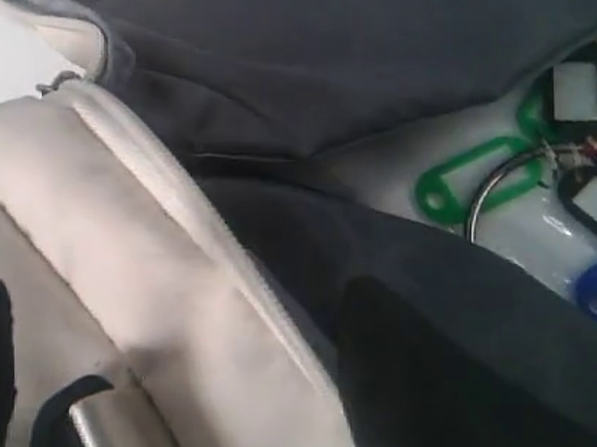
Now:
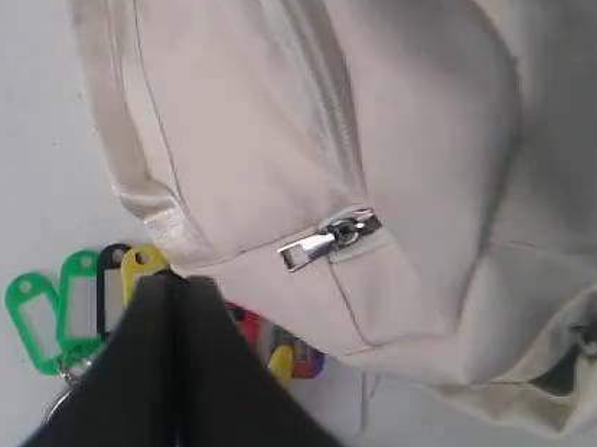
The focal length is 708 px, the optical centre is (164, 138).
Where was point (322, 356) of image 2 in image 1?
out of view
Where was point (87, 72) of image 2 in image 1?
out of view
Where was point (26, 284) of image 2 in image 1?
out of view
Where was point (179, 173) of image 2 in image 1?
out of view
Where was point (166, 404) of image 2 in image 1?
on the gripper
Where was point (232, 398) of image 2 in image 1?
on the gripper
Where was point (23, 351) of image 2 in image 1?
out of view
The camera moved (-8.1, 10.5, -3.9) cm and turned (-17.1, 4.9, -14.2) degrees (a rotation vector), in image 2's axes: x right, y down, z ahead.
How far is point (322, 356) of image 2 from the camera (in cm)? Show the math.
Same point in image 1: out of view, so can't triangulate
Estimated depth ≈ 32.5 cm
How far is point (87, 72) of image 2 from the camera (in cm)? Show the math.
Same point in image 1: out of view, so can't triangulate
Estimated depth ≈ 32.3 cm
